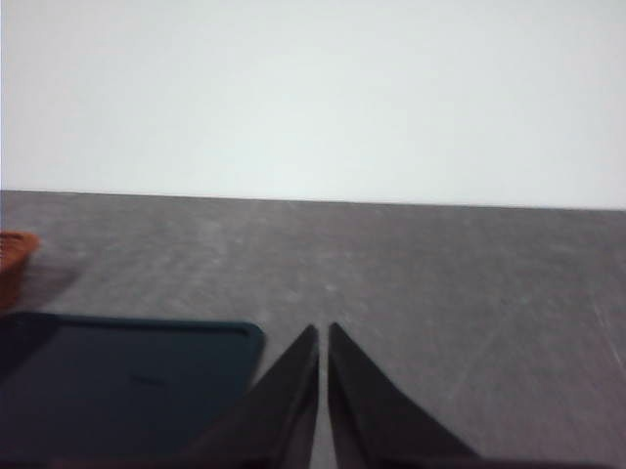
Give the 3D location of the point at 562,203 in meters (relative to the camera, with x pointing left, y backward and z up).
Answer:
(-0.382, -0.700, 0.047)

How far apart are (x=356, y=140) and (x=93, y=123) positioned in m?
0.431

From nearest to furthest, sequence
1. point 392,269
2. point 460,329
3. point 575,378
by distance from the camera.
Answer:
point 575,378 → point 460,329 → point 392,269

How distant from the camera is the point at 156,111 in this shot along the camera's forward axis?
27.87 inches

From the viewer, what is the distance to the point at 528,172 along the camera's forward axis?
68.7 centimetres

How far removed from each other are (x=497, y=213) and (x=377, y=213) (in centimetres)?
18.7

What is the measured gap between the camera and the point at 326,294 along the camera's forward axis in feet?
1.577

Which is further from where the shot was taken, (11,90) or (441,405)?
(11,90)

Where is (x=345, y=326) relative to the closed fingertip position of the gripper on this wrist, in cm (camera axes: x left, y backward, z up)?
(-2.3, -30.6, -6.2)

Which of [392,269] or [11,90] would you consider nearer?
[392,269]

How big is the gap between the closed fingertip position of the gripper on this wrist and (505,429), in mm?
262

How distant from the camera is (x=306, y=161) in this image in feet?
2.349

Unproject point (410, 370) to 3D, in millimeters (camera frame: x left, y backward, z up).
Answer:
(-76, -375, -117)

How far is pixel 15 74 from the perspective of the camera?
2.317 ft

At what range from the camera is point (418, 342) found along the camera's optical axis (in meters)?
0.409

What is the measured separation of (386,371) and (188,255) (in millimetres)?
309

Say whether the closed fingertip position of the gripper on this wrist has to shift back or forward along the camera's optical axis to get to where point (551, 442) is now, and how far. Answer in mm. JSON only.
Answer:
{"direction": "forward", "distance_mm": 186}

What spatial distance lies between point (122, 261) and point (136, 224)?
0.114m

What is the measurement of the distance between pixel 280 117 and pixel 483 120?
0.310 meters

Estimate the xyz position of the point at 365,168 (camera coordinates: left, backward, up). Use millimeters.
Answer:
(-72, -711, 104)

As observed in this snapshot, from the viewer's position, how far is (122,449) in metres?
0.301

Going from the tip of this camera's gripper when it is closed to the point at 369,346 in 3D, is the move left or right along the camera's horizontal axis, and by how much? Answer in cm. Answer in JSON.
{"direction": "right", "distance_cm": 4.3}

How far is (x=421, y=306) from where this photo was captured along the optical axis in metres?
0.460

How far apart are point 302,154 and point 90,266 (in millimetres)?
347

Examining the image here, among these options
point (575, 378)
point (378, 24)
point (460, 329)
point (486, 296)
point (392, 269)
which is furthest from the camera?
point (378, 24)

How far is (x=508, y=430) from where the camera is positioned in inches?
12.57

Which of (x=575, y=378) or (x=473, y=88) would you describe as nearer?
(x=575, y=378)
